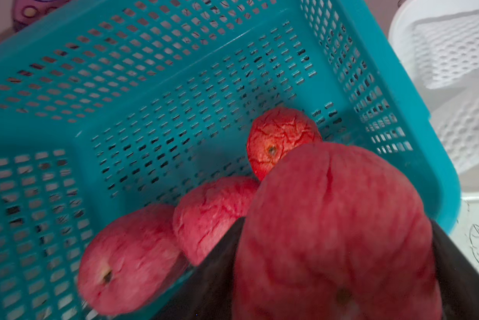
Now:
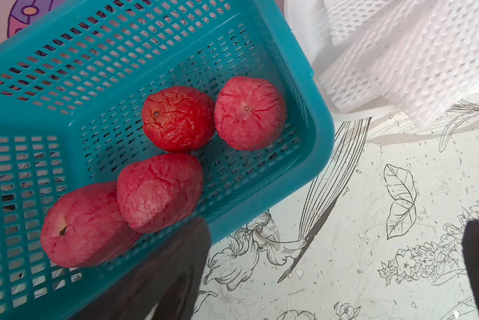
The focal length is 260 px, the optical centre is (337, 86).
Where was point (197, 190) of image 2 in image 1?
hidden
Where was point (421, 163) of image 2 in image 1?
out of view
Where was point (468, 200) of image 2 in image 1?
out of view
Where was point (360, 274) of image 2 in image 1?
out of view
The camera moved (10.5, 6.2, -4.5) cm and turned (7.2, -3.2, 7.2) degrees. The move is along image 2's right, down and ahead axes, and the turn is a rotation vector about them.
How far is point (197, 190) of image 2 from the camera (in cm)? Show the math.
Same point in image 1: hidden, so can't triangulate
Depth by eye ≈ 26.3 cm
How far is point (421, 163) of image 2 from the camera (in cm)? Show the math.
Same point in image 1: out of view, so can't triangulate
Depth by eye ≈ 26.8 cm
